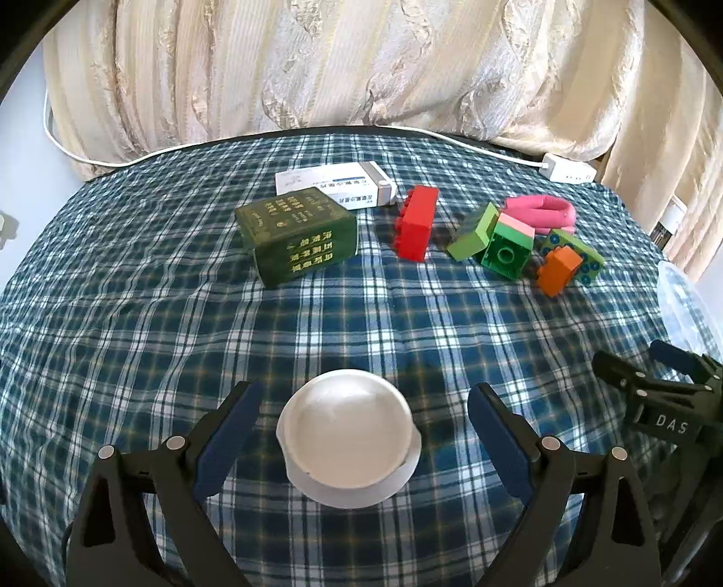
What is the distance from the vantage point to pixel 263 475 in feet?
0.331

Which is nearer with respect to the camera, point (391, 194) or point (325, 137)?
point (391, 194)

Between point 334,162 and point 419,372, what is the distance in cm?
26.6

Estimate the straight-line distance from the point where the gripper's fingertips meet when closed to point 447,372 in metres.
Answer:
0.046

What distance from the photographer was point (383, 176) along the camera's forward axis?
234mm

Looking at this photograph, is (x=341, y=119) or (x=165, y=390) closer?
(x=165, y=390)

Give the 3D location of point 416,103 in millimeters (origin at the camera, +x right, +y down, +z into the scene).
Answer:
(88, -331, 359)

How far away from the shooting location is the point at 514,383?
13.7 cm

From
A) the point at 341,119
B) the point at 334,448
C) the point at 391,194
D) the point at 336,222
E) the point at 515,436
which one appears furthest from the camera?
the point at 341,119

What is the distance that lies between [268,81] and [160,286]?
373mm

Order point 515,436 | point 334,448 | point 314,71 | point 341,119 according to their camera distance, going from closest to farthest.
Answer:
point 515,436
point 334,448
point 314,71
point 341,119

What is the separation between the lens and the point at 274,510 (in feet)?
0.299

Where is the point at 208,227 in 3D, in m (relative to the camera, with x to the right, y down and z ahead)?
(-0.135, -0.069, 0.210)

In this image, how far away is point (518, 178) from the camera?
13.31 inches

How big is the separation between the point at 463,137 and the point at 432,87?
0.116m

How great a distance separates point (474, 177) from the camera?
31.0 centimetres

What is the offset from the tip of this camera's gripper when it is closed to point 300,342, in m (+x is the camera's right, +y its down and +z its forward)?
(-0.033, -0.015, 0.015)

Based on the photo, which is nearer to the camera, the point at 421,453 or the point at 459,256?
the point at 421,453

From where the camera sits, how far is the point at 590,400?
4.99 inches

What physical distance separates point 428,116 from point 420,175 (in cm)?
20.1

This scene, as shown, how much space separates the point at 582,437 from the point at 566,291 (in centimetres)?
12.6

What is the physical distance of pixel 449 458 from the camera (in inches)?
4.34

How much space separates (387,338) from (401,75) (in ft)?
1.386

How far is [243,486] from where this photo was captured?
0.096 meters

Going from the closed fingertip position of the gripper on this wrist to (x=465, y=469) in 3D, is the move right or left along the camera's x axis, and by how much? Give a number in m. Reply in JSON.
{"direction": "right", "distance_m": 0.048}

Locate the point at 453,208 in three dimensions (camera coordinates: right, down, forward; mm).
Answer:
(89, -95, 249)

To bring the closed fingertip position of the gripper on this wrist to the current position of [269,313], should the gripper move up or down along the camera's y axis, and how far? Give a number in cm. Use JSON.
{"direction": "up", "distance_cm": 3.1}
